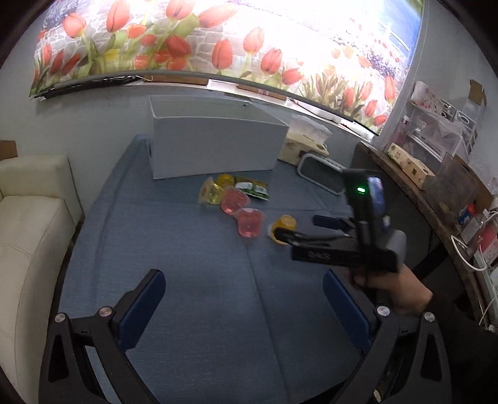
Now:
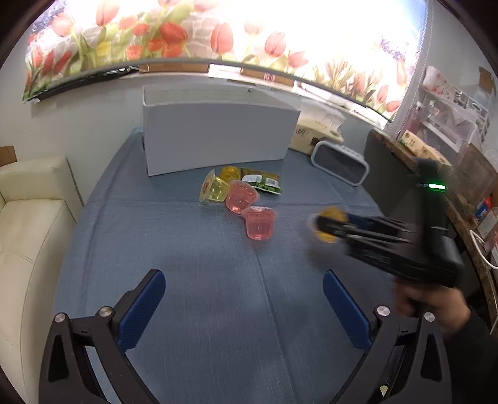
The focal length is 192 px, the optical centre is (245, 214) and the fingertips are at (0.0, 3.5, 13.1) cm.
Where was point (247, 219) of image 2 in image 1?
[239, 220]
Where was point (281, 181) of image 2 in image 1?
[269, 189]
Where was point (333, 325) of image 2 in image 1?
[324, 323]
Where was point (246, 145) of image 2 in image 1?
[240, 156]
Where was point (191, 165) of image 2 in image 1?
[191, 172]
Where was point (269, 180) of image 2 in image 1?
[258, 187]
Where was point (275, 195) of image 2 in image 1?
[264, 201]
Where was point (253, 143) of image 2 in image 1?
[246, 154]
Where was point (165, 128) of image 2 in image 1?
[171, 139]
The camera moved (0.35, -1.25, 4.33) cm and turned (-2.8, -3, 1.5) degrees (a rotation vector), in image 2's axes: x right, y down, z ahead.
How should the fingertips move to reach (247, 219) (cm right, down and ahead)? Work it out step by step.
Match in image 1: (239, 220)
Lens distortion: small
Corrected for the turn = (239, 220) rotated by (2.8, 3, -1.5) degrees = (249, 211)
Parallax in y = 211 - 219 = -8 px, too small to triangulate
Depth ≈ 22.9 cm
Right of the camera = (x - centre x) × depth / focal length = (247 - 245) × 22.9 / 192 = 0.2 cm
Down from the camera = (y - centre y) × depth / focal length = (219 - 214) × 22.9 / 192 = 0.6 cm
Offset = (right, down, depth) - fingertips = (0.2, 0.6, 22.9) - (0.0, 3.5, 13.1) = (0.2, -2.9, 9.8) cm
Between the fingers? no
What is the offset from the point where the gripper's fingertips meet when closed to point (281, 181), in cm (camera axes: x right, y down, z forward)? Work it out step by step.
Match in image 1: (269, 189)
Lens distortion: small
Corrected for the turn = (269, 189) rotated by (2.8, 3, -1.5) degrees = (279, 178)
Parallax in y = 178 - 181 = -3 px, too small to triangulate
Depth ≈ 34.5 cm
Right of the camera ≈ 6.5 cm
Down from the camera ≈ -6.1 cm
Offset = (right, down, depth) - fingertips = (6.5, -6.1, 34.5) - (0.0, 3.5, 13.1) = (6.5, -9.6, 21.4) cm
Between the fingers? no
